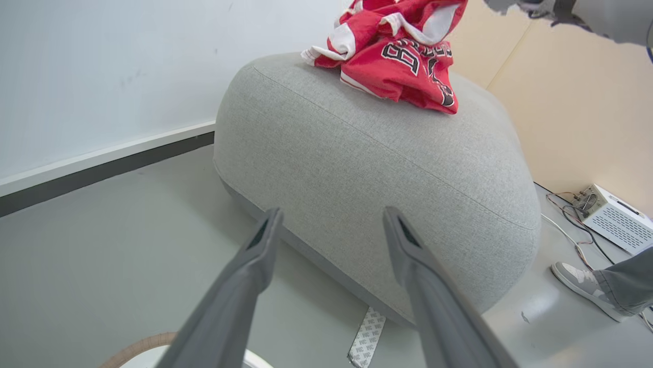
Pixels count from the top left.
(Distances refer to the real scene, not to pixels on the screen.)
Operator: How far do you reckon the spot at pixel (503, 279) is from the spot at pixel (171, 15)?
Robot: Approximately 705 mm
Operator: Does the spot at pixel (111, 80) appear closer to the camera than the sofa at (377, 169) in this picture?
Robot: No
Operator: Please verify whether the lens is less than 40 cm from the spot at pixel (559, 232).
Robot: No
